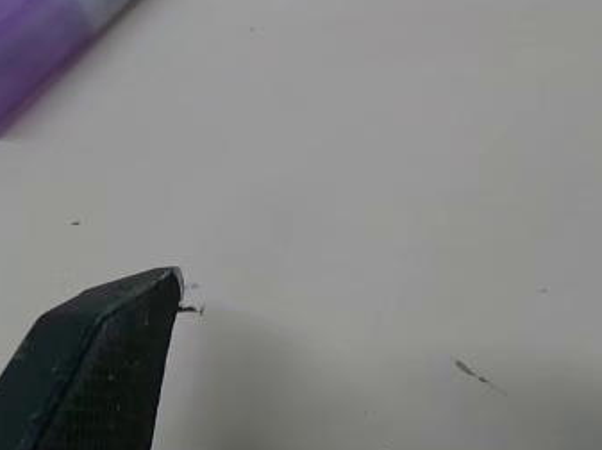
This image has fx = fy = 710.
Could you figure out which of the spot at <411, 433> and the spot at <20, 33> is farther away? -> the spot at <20, 33>
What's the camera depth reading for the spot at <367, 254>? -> 12.7 centimetres
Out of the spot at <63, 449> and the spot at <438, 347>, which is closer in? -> the spot at <63, 449>
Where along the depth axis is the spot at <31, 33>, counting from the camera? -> 15.6 centimetres
